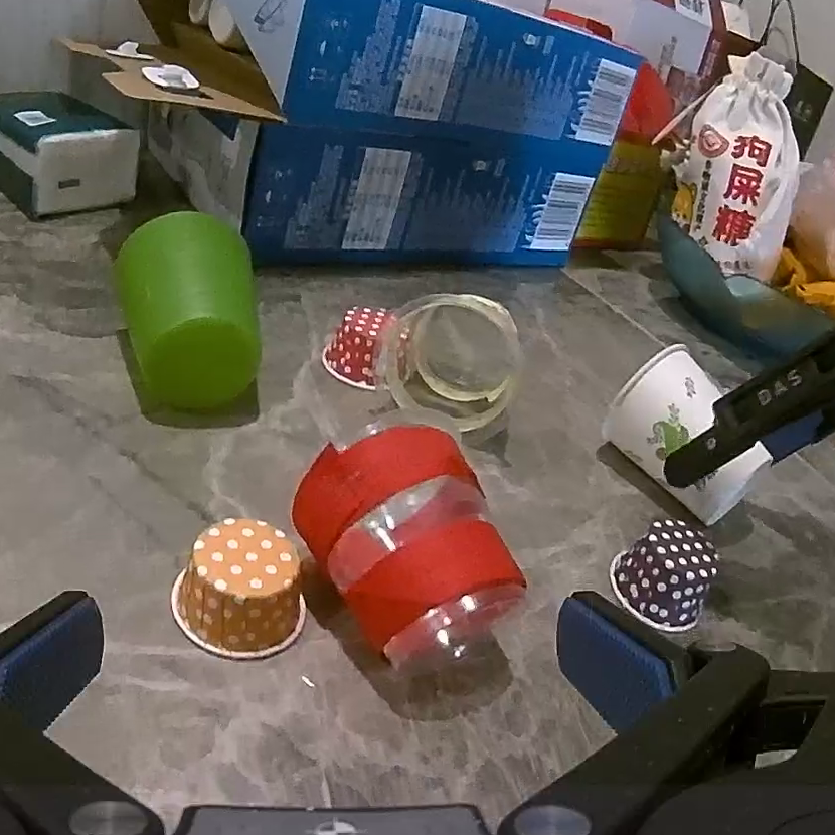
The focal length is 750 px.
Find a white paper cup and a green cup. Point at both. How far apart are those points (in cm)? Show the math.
White paper cup: pixel (666, 406), depth ≈ 35.6 cm
Green cup: pixel (185, 284), depth ≈ 33.6 cm
Gap across the image ≈ 24.4 cm
Depth gap = 35.6 - 33.6 = 2.0 cm
Straight-line distance = √(gap across the image² + depth gap²) = √(24.4² + 2.0²) = 24.5 cm
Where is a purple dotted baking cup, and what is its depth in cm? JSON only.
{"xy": [666, 574], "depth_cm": 29.3}
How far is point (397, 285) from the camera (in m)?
0.519
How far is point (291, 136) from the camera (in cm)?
44.0
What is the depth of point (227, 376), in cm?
34.7
